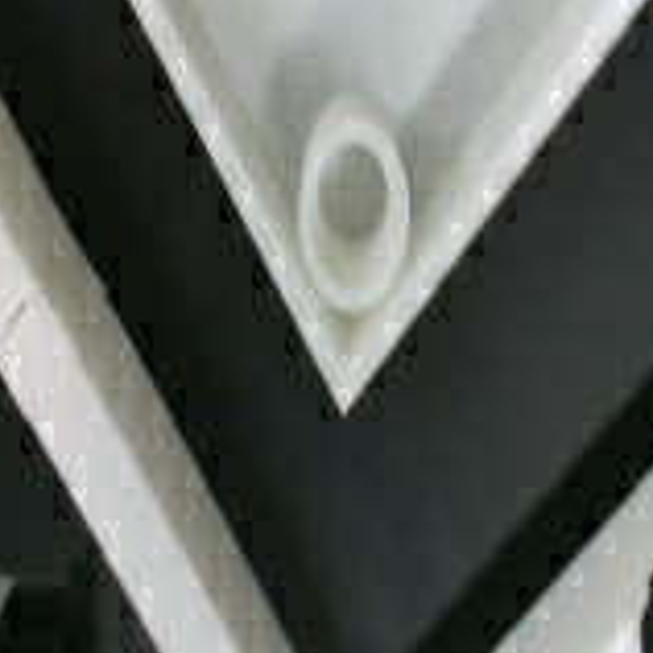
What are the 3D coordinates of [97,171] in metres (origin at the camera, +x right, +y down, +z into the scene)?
(-0.077, -0.029, 0.219)

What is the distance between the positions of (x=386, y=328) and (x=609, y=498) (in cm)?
10.2

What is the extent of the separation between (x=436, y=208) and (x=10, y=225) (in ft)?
0.433

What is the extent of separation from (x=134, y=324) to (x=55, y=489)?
50 millimetres

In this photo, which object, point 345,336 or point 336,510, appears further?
point 336,510

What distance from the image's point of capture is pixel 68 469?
8.26 inches

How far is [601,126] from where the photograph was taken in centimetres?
21.5

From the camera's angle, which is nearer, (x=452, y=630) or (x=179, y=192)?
(x=179, y=192)

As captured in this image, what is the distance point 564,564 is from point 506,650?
28 millimetres

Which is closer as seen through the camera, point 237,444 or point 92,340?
point 92,340

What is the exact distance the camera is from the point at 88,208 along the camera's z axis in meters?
0.221

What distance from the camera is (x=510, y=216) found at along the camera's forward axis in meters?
0.221

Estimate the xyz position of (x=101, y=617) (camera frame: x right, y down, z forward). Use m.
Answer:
(-0.087, 0.063, 0.254)

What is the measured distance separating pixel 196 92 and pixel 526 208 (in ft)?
0.366

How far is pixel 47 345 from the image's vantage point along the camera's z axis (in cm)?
20.2

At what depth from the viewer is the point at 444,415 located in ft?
0.772

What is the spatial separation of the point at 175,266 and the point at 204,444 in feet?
0.127

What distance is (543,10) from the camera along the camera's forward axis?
207 millimetres

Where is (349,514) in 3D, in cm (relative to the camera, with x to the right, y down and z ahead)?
(0.8, 3.9, 24.3)

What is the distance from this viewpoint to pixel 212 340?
23.0 centimetres

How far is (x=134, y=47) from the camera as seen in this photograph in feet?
0.693
